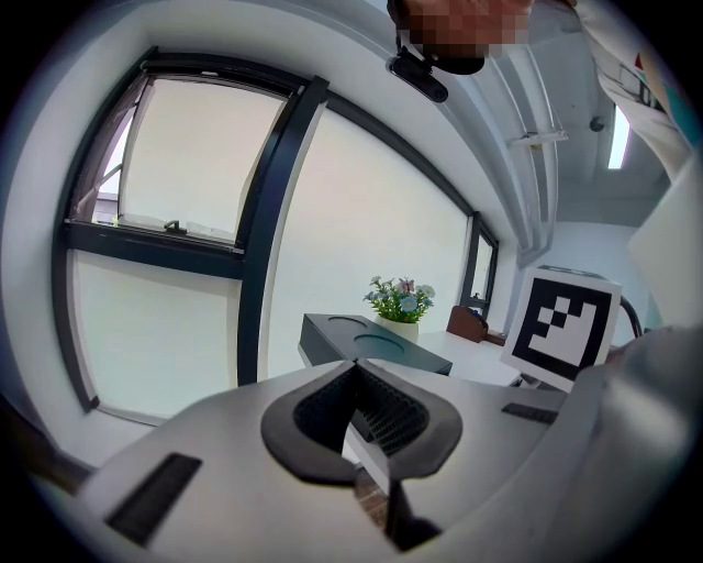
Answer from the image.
Input: i need the depth for pixel (435, 170)
[A] 65.2 centimeters [B] 96.6 centimeters [C] 143.3 centimeters [D] 43.9 centimeters
Output: B
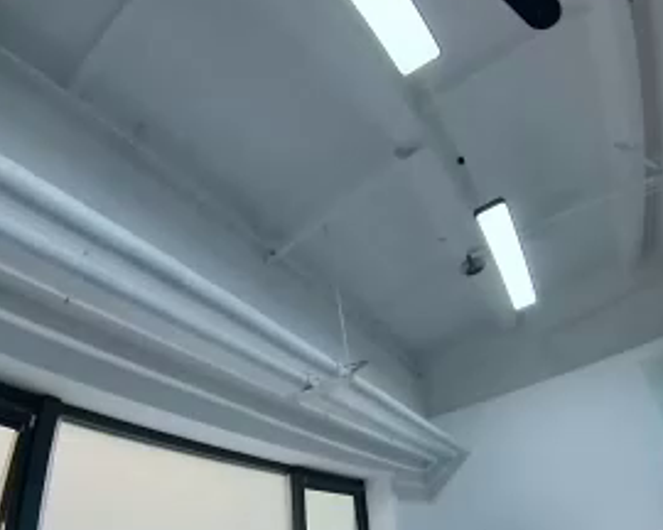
Input: i need the depth for pixel (268, 231)
[A] 270.4 centimeters [B] 126.7 centimeters
Output: A
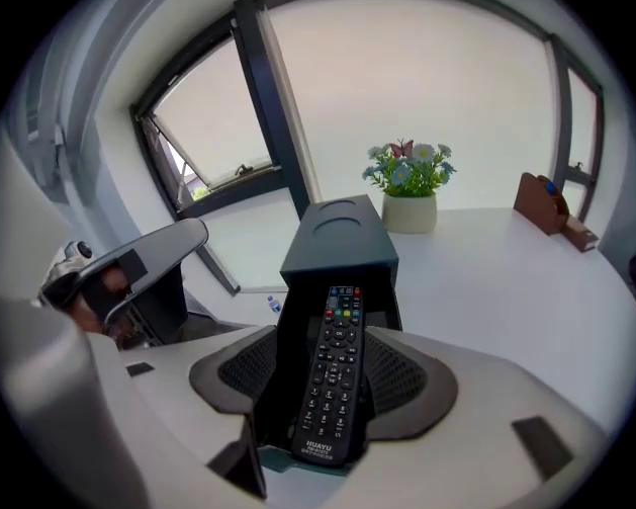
Input: i need the depth for pixel (219, 199)
[A] 72.7 centimeters [B] 25.0 centimeters [C] 42.6 centimeters
Output: A
